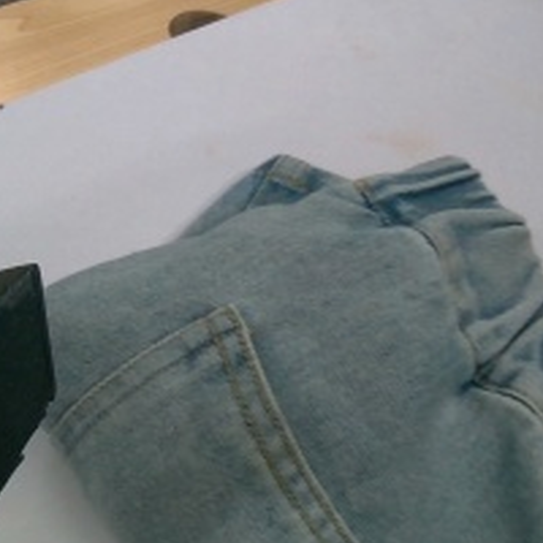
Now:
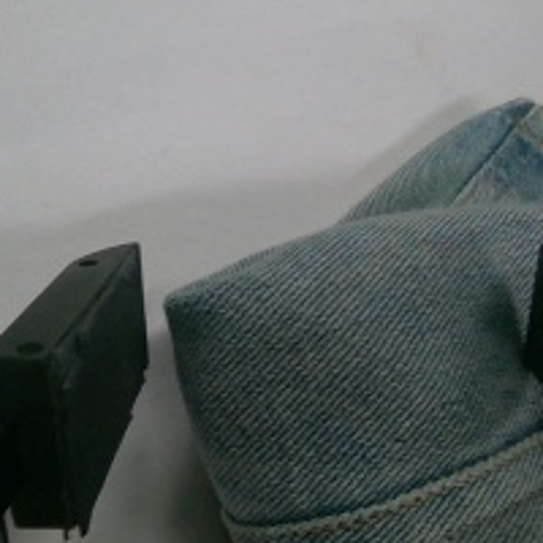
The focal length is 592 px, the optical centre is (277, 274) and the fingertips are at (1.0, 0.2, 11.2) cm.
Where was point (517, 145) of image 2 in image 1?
[269, 186]
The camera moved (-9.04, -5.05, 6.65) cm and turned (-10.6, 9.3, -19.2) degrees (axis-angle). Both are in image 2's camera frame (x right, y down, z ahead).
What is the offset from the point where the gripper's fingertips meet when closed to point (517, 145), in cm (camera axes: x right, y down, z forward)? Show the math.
Match in image 1: (269, 186)
Lens distortion: small
With the camera's turn undone = (269, 186) rotated by (10.6, -9.3, 19.2) degrees = (221, 56)
Disparity in x = 221 − 517 = -296 px
Pixels from centre = 221 − 277 = -56 px
Depth = (focal length × move right − pixels from centre × move ahead) ÷ disparity = (592 × (-9.04) − (-56) × 6.65) ÷ (-296) = (-5351.68 − (-372.4)) ÷ (-296) = -4979.28 ÷ (-296) = 16.8 cm
Right of the camera = (x − centre x) × depth ÷ focal length = (517 − 277) × 16.8 ÷ 592 = 6.8 cm
Down from the camera = (y − centre y) × depth ÷ focal length = (145 − 274) × 16.8 ÷ 592 = -3.7 cm
From the fingertips = (right, down, depth) − fingertips = (6.8, -3.7, 16.8) − (1.0, 0.2, 11.2) = (5.8, -3.9, 5.6) cm
Between the fingers? no
